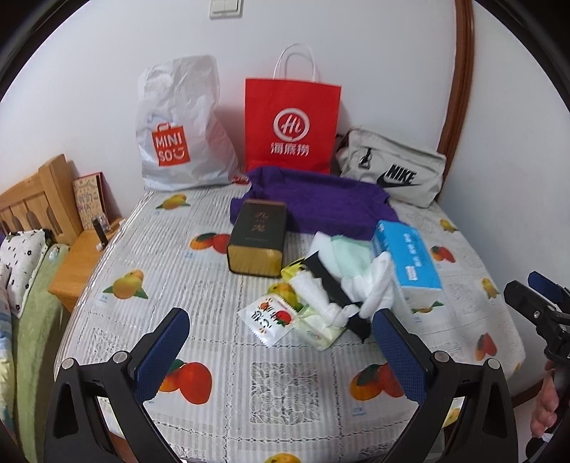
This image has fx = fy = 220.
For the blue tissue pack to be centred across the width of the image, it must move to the left.
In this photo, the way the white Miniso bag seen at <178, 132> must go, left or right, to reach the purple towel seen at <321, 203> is right.
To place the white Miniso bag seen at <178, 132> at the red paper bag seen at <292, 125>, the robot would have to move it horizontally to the right in the image.
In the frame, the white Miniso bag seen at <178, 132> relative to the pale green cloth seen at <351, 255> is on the left.
